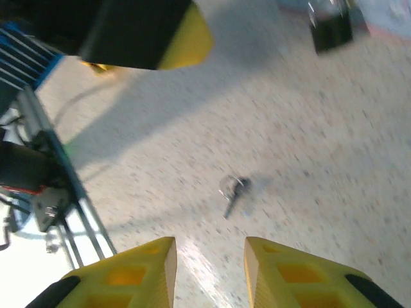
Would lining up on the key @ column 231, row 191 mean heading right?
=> Yes
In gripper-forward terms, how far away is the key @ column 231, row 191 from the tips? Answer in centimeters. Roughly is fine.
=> 13 centimeters ahead.
